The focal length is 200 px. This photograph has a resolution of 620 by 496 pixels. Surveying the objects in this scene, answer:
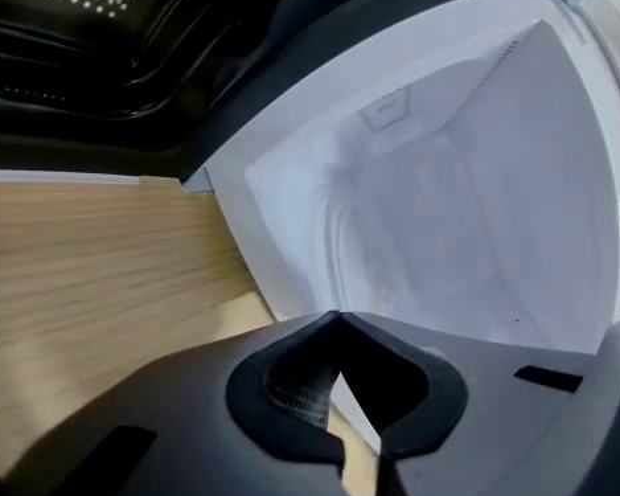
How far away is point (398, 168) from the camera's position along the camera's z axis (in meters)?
0.289

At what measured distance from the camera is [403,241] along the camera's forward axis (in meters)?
0.340

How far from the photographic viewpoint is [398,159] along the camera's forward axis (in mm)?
280

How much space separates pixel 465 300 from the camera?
0.289 metres

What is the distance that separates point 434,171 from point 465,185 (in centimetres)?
5.7

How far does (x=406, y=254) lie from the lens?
346 millimetres

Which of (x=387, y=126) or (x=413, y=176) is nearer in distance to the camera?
(x=387, y=126)

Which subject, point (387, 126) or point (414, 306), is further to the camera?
point (414, 306)

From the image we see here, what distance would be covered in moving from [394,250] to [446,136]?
217mm

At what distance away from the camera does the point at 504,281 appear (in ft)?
0.790

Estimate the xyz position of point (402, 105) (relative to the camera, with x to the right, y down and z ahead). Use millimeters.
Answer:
(95, -148, 161)

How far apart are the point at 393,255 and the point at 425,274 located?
71 mm

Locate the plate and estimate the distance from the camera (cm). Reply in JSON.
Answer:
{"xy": [462, 275], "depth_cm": 30.0}

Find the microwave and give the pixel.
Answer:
[541,169]

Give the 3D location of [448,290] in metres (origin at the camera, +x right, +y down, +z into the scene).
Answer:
(0.253, 0.087, 0.321)

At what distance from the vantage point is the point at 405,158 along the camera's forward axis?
0.274m

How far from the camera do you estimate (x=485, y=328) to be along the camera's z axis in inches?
8.96

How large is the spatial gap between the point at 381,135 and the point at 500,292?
0.313 meters
